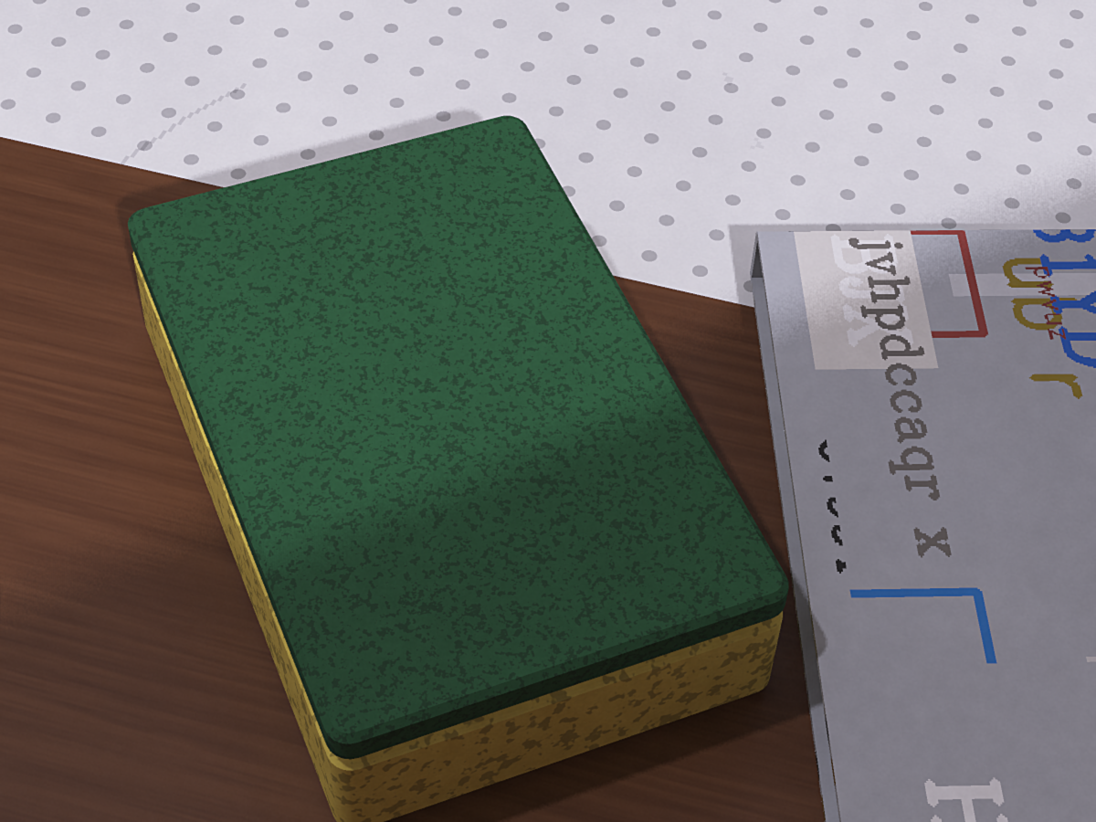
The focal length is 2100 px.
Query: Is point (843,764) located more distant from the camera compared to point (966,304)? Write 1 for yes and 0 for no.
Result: 0
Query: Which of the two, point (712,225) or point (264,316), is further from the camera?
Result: point (712,225)
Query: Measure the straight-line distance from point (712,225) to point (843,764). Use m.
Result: 0.116
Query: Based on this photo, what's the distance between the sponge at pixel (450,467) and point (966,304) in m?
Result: 0.097
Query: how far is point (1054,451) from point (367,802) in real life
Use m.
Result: 0.120
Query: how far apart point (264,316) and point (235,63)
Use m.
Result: 0.093
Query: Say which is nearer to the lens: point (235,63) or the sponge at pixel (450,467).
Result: sponge at pixel (450,467)
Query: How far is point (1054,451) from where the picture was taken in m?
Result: 0.327
